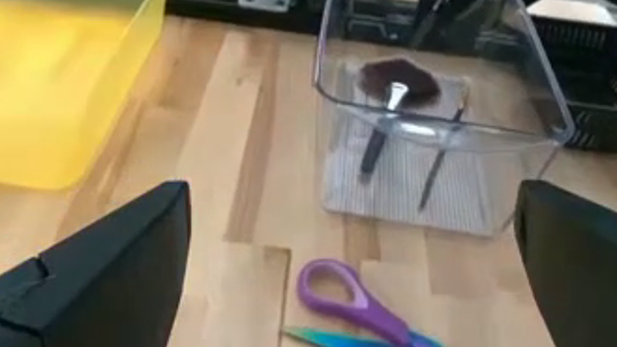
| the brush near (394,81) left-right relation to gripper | right |
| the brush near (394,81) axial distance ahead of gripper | 41.5 centimeters |
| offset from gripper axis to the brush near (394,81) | 7.1 centimeters right, then 11.5 centimeters down |
